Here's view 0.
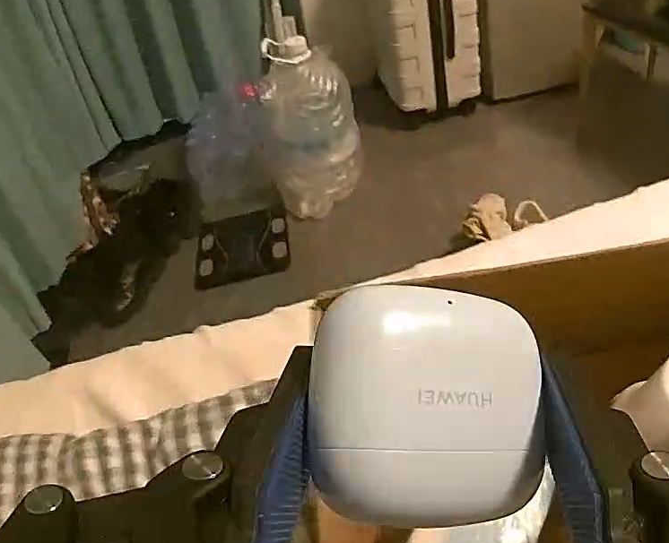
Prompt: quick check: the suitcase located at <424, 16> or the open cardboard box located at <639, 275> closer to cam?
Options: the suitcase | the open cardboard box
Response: the open cardboard box

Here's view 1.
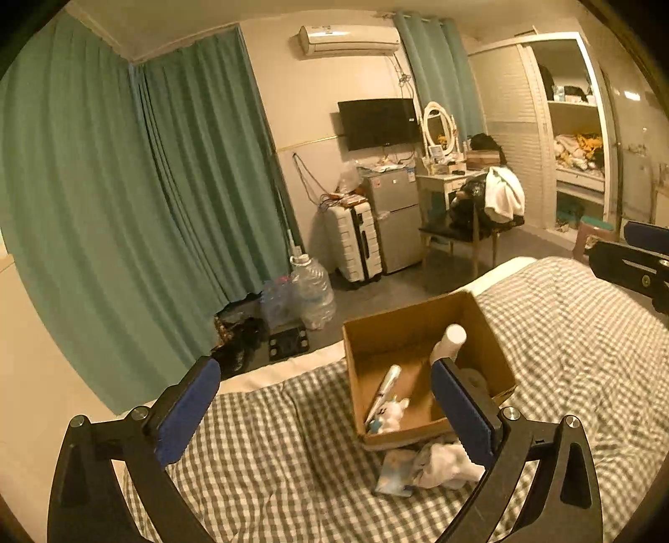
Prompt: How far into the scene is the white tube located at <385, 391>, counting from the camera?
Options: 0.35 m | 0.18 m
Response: 0.35 m

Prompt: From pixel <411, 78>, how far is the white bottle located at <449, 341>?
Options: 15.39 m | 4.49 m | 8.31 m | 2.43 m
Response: 2.43 m

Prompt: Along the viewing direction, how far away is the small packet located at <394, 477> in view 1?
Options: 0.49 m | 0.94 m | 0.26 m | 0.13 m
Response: 0.26 m

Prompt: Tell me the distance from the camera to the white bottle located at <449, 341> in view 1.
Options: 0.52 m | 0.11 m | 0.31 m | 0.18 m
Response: 0.31 m

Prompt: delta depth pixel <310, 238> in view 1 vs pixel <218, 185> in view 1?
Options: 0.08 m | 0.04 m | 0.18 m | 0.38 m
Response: 0.38 m

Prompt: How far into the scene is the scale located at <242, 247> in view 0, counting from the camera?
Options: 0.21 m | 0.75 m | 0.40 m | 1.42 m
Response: 1.42 m

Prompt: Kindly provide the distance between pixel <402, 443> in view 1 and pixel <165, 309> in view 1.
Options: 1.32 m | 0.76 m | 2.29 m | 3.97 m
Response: 1.32 m

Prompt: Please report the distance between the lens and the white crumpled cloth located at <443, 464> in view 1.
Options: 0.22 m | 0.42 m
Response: 0.22 m

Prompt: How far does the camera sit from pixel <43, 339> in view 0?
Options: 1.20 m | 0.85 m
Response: 1.20 m

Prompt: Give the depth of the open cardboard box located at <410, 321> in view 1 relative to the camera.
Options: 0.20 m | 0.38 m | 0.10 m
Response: 0.38 m

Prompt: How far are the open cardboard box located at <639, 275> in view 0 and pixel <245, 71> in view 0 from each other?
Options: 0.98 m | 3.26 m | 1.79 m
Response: 1.79 m

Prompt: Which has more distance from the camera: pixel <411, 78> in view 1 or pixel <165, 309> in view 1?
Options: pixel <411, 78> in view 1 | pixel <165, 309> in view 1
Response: pixel <411, 78> in view 1

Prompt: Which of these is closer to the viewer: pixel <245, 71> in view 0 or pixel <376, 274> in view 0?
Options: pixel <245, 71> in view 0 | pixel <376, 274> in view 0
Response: pixel <376, 274> in view 0

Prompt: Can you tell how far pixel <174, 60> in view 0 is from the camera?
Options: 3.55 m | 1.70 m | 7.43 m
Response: 1.70 m

